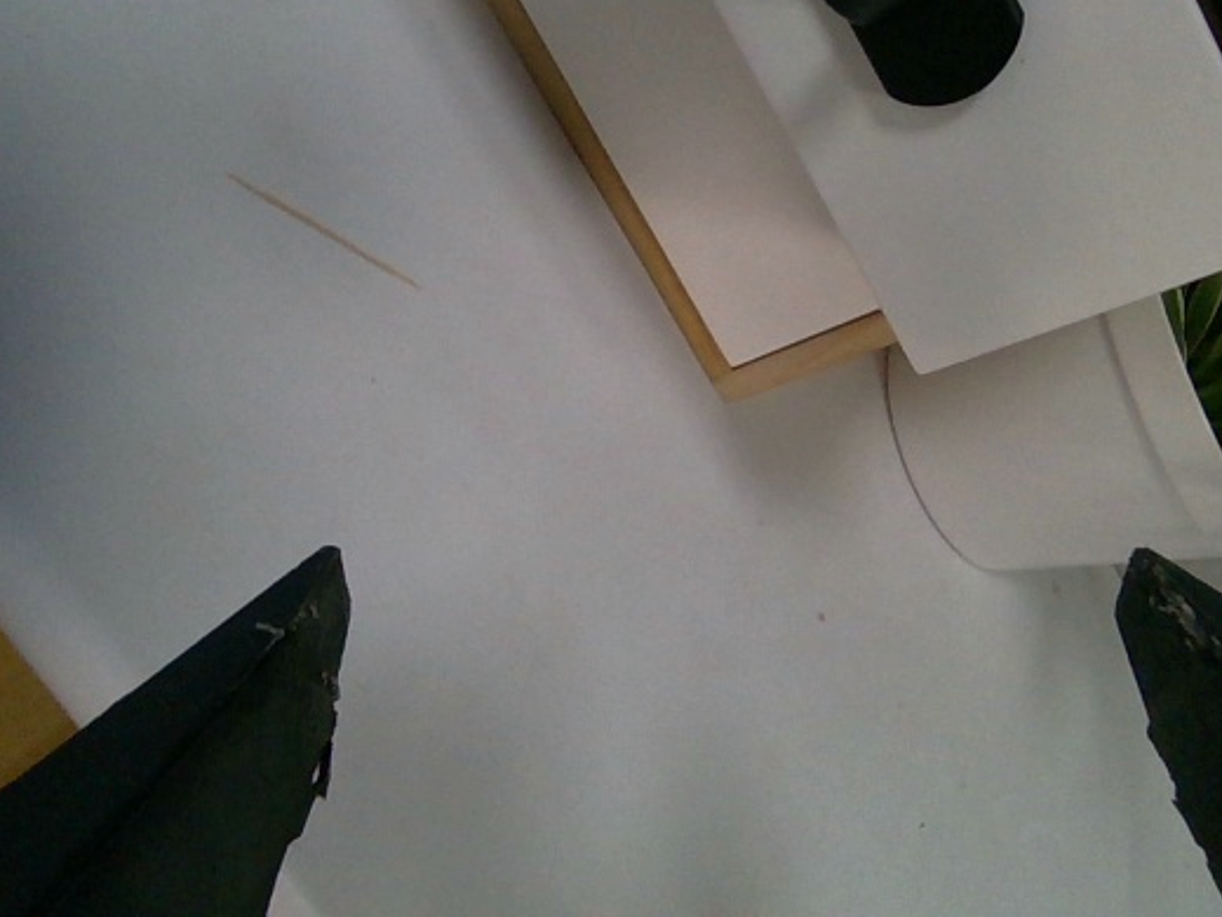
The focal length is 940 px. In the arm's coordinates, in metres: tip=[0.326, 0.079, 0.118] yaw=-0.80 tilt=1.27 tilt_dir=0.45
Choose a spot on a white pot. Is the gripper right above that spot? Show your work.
White pot: at (1063, 450)
Going straight down, the gripper lands at: (147, 765)
Offset right in the picture ≈ 0.291 m
Offset up in the picture ≈ 0.154 m
Picture right, in the arm's axes = (cos(yaw), sin(yaw)) = (cos(-0.80), sin(-0.80)) = (0.697, -0.717)
Picture up, in the arm's axes = (-sin(yaw), cos(yaw)) = (0.717, 0.697)
Move = offset right × picture right + offset up × picture up = 0.291 × (0.697, -0.717) + 0.154 × (0.717, 0.697) = (0.313, -0.101) m
New position = tip + move = (0.326, 0.079) + (0.313, -0.101) = (0.639, -0.022) m
Distance to move = √(0.313² + (-0.101)²) = 0.329 m
Lined up (within 0.02 m)? 0.329 ≥ 0.02, so no
